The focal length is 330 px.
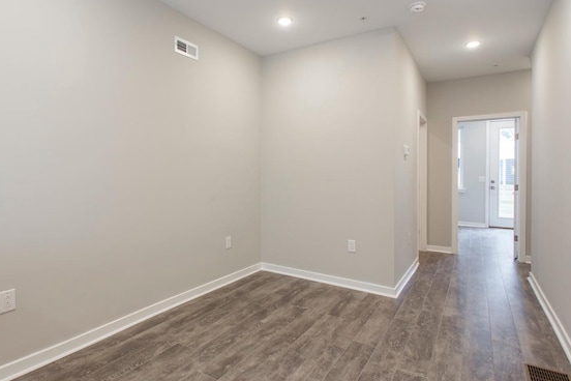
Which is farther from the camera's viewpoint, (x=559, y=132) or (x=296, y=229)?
(x=296, y=229)

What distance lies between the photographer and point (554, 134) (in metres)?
2.76

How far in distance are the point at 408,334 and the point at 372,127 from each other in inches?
77.2

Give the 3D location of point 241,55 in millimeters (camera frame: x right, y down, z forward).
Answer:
(-520, -1584, 3811)

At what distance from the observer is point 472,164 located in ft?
25.6

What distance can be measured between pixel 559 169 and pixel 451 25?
5.58 ft

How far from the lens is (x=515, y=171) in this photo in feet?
16.4

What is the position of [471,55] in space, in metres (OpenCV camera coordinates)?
(2.32, -1.69, 4.21)

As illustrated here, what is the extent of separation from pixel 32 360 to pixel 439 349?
2678 mm

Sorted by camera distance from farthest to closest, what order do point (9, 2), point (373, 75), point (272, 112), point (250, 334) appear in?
point (272, 112)
point (373, 75)
point (250, 334)
point (9, 2)

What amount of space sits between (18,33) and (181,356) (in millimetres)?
2266

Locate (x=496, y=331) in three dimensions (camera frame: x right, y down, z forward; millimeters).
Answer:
(1642, 1104, 2651)

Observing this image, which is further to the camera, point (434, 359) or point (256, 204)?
point (256, 204)

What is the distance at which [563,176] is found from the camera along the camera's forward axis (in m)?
2.50

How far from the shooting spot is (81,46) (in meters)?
2.20

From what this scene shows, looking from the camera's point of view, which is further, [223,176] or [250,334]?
[223,176]

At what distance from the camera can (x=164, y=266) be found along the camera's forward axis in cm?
290

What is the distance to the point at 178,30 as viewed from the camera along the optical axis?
9.74ft

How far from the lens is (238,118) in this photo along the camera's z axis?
12.4 ft

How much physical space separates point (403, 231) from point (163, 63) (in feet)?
9.85

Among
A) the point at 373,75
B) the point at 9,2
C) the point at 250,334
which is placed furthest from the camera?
the point at 373,75

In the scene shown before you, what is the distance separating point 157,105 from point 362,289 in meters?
2.73

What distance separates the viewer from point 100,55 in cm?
233
